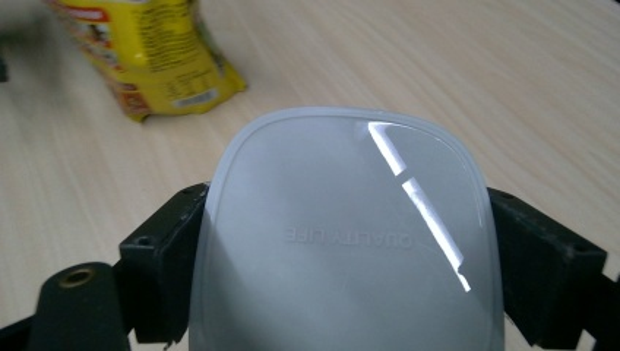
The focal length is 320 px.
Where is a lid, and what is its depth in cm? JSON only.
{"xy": [347, 263], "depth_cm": 7.8}
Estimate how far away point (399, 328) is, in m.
0.07
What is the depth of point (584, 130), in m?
0.25
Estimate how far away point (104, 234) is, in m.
0.22
